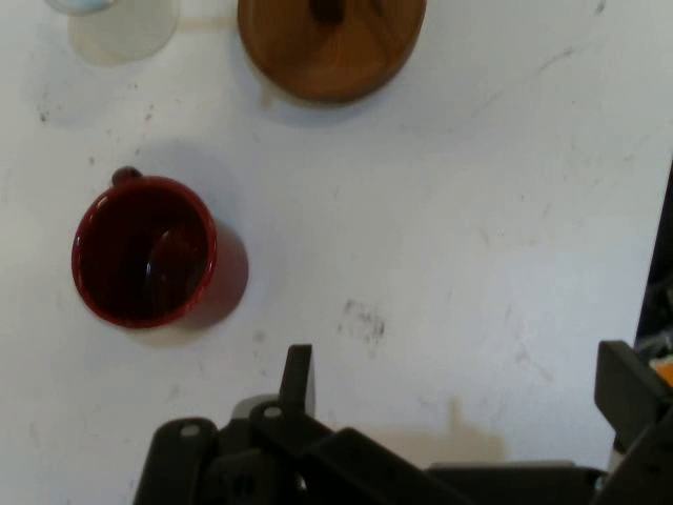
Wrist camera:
[INFO] sensor-to-pixel (467,18) distance: 49.1 centimeters
[INFO] pixel (562,114) camera depth: 46.4 centimeters
[INFO] camera range to pixel (258,287): 48.0 centimeters
[INFO] pixel (426,420)–pixel (258,287) distance: 15.6 centimeters
[INFO] farther from viewpoint pixel (426,420) vs pixel (107,134): pixel (107,134)
